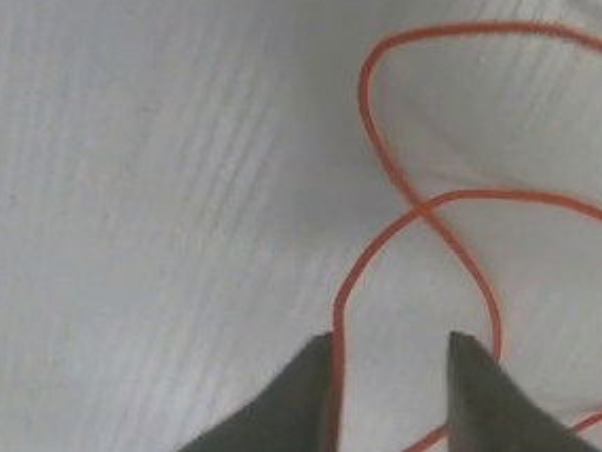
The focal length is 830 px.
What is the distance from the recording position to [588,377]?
0.192 m

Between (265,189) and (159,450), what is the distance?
75 millimetres

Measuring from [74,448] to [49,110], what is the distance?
8.5 centimetres

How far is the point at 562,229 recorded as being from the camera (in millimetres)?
177

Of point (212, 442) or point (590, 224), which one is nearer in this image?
point (212, 442)

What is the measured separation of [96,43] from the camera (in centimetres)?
16.6

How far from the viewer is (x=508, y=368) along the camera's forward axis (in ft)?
0.632

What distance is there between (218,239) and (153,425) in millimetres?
53

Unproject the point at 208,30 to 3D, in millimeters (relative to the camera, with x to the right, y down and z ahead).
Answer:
(-17, -38, 164)

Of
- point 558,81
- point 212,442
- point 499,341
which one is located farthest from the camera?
point 499,341

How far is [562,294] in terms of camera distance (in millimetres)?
184

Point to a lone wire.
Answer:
[520, 34]

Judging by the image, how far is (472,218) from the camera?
6.96 inches

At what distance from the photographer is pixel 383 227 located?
179mm

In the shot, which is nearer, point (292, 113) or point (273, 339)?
point (292, 113)

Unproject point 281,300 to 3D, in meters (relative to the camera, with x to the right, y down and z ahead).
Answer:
(-0.004, 0.016, 0.188)

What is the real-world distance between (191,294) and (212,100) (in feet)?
0.147

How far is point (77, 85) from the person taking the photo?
6.69 inches
